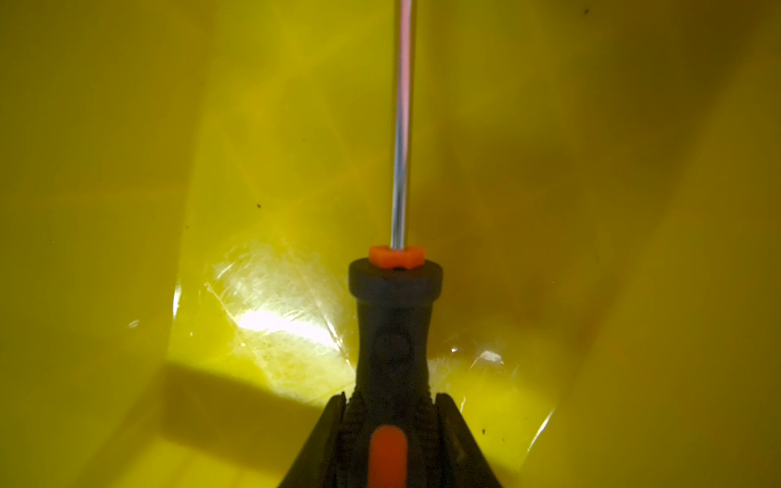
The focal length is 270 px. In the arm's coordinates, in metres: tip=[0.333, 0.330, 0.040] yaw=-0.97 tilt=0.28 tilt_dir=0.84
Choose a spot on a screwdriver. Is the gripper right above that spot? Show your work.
Screwdriver: at (386, 439)
Going straight down, the gripper lands at: (384, 405)
Error right in the picture ~ 0.002 m
Error up in the picture ~ 0.011 m (measured in the arm's xy plane; from this camera angle, the point appears below the landing spot)
Picture right, in the arm's axes = (cos(yaw), sin(yaw)) = (cos(-0.97), sin(-0.97)) = (0.565, -0.825)
Picture up, in the arm's axes = (-sin(yaw), cos(yaw)) = (0.825, 0.565)
Move = error right * picture right + error up * picture up = 0.002 * (0.565, -0.825) + 0.011 * (0.825, 0.565) = (0.010, 0.005) m
Target = tip + move = (0.333, 0.330) + (0.010, 0.005) = (0.343, 0.335) m
Distance to move = sqrt(0.010**2 + 0.005**2) = 0.011 m
Lined up (within 0.02 m)? 0.011 < 0.02, so yes
